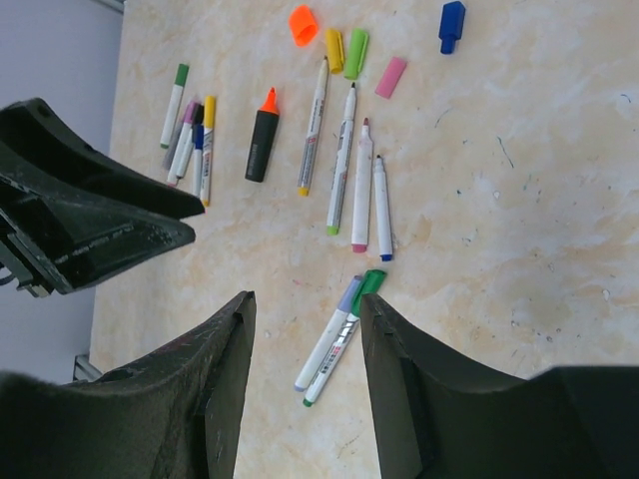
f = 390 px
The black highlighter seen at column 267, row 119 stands 17 millimetres high.
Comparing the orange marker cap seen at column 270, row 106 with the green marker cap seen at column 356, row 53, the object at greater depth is the orange marker cap.
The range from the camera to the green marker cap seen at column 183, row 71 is 554 millimetres.
